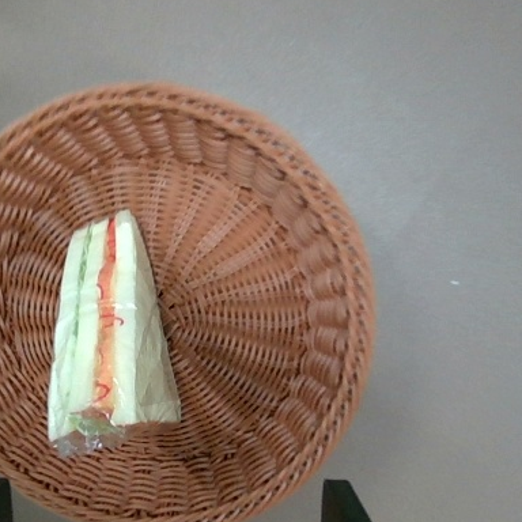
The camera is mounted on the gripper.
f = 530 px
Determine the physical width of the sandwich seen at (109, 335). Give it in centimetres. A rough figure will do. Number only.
6
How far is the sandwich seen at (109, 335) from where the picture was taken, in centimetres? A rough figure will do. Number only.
30
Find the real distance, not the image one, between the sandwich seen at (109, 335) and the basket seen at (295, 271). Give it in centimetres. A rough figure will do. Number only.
14
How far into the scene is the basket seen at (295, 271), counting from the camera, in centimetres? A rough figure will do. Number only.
36
